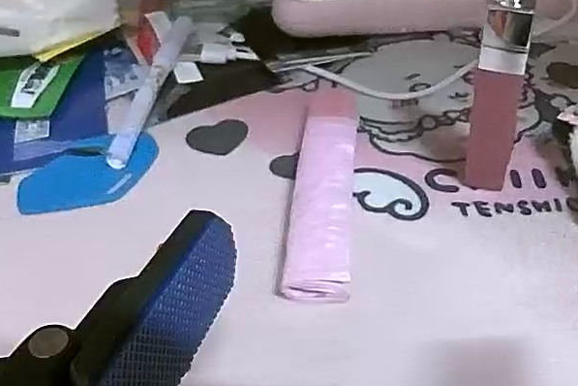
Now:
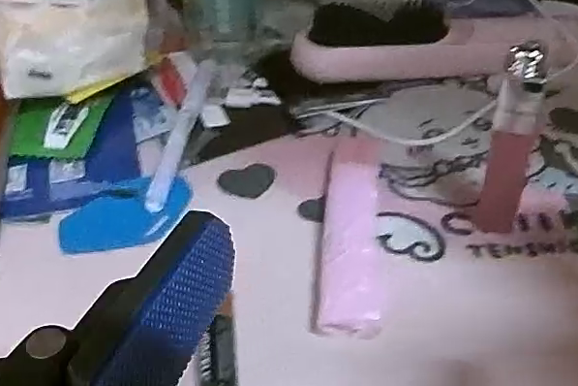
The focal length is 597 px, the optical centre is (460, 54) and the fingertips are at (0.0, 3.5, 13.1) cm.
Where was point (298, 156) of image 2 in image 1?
[273, 111]
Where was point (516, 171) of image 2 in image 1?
[506, 124]
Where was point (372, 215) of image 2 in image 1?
[347, 171]
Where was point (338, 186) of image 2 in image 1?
[311, 140]
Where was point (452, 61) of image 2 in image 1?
[439, 12]
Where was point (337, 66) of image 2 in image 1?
[317, 18]
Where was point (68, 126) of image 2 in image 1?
[36, 86]
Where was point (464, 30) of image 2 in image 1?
out of view
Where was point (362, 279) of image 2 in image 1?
[331, 237]
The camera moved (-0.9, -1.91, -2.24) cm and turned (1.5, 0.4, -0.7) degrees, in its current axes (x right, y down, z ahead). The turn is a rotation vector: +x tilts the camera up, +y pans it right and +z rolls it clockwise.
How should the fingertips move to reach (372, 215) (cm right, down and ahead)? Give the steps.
In image 1: (347, 171)
Lens distortion: small
Without the rotation = (347, 171) rotated by (-1.5, -0.4, 0.7) degrees = (341, 186)
Disparity in x = 341 - 372 = -31 px
Pixels from centre = 341 - 460 = -119 px
Depth = (focal length · move right - pixels from centre · move ahead) / disparity = (597 · (-0.9) - (-119) · (-2.24)) / (-31) = (-537.3 - 266.56) / (-31) = -803.86 / (-31) = 25.9 cm
Right of the camera ≈ -4.0 cm
Down from the camera ≈ 7.2 cm
Offset = (right, down, depth) - fingertips = (-4.0, 7.2, 25.9) - (0.0, 3.5, 13.1) = (-4.0, 3.7, 12.8) cm
Between the fingers? no
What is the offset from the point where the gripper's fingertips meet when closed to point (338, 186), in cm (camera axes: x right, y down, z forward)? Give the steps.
In image 1: (311, 140)
Lens distortion: small
Without the rotation = (311, 140) rotated by (-1.5, -0.4, 0.7) degrees = (305, 154)
Disparity in x = 305 - 338 = -33 px
Pixels from centre = 305 - 460 = -155 px
Depth = (focal length · move right - pixels from centre · move ahead) / disparity = (597 · (-0.9) - (-155) · (-2.24)) / (-33) = (-537.3 - 347.2) / (-33) = -884.5 / (-33) = 26.8 cm
Right of the camera ≈ -5.7 cm
Down from the camera ≈ 6.1 cm
Offset = (right, down, depth) - fingertips = (-5.7, 6.1, 26.8) - (0.0, 3.5, 13.1) = (-5.7, 2.6, 13.7) cm
Between the fingers? no
